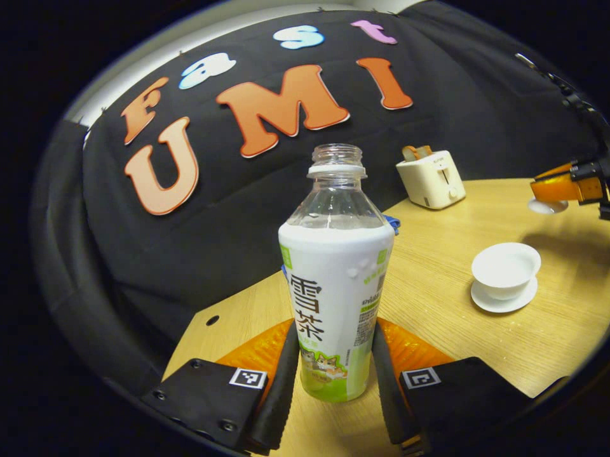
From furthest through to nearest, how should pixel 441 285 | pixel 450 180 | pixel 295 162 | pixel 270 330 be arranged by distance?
pixel 295 162
pixel 450 180
pixel 441 285
pixel 270 330

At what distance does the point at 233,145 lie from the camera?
48.7cm

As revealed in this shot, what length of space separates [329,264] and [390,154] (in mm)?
623

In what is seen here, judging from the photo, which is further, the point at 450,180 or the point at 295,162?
the point at 295,162

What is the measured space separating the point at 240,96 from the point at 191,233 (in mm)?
469

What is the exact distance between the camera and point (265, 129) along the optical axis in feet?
1.59

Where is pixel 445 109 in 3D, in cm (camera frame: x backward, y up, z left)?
(-49.7, 52.0, -50.2)

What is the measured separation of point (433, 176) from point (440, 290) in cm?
31.9

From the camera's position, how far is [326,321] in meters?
0.08

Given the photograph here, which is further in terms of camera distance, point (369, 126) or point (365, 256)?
point (369, 126)

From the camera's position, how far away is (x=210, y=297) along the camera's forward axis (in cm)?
57.6

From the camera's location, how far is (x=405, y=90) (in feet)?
1.60

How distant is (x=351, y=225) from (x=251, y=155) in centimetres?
50.2

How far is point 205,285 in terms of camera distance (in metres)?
0.56

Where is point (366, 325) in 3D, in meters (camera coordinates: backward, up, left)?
(-0.088, -0.056, -0.029)

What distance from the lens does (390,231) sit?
81 mm

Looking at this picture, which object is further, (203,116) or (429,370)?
(203,116)

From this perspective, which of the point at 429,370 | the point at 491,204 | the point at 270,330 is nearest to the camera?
the point at 429,370

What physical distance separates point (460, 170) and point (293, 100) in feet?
2.18

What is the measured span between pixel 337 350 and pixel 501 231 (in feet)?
1.03

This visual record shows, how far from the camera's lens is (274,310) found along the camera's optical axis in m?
0.38

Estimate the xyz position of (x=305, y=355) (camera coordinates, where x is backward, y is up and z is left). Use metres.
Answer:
(-0.101, -0.086, 0.003)

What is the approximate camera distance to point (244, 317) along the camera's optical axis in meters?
0.40
